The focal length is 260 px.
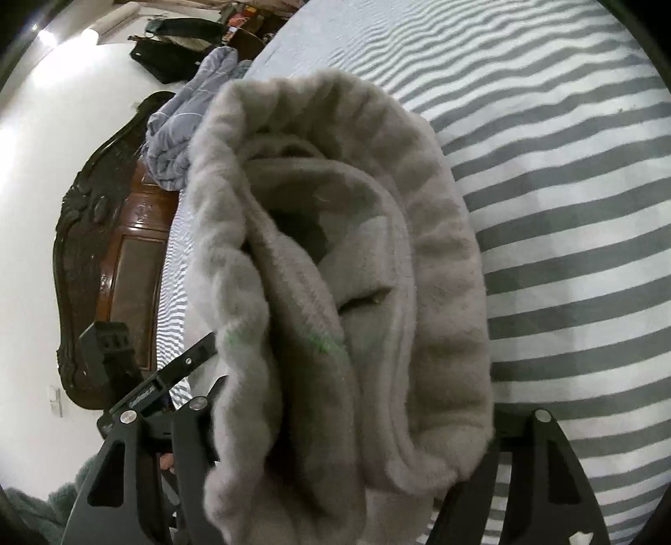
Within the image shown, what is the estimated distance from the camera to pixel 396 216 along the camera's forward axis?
0.090 m

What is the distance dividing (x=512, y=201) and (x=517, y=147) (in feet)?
0.083

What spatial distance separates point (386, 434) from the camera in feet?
0.201

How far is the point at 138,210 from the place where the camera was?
115.9cm

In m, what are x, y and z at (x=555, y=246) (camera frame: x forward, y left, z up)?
(0.064, -0.076, 0.013)

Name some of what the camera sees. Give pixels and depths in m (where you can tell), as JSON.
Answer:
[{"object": "crumpled blue-grey blanket", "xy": [188, 125], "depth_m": 0.777}, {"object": "bunched elastic waistband", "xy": [335, 251]}, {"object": "dark carved wooden headboard", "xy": [105, 251]}]

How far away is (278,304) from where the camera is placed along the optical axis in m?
0.070

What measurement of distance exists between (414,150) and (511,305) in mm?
70

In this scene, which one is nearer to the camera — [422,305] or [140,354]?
[422,305]

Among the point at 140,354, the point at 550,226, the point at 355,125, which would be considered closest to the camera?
the point at 550,226

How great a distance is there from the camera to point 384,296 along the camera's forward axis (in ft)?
0.272

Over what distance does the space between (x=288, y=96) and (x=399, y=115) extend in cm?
4.7

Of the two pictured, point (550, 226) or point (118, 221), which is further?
point (118, 221)

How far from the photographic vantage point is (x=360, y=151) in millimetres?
100

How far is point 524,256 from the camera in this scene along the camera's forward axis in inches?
2.89

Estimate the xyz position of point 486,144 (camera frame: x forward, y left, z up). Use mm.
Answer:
(85, -65, 59)

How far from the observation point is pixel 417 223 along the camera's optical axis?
3.59 inches

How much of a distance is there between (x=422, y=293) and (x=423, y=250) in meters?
0.016
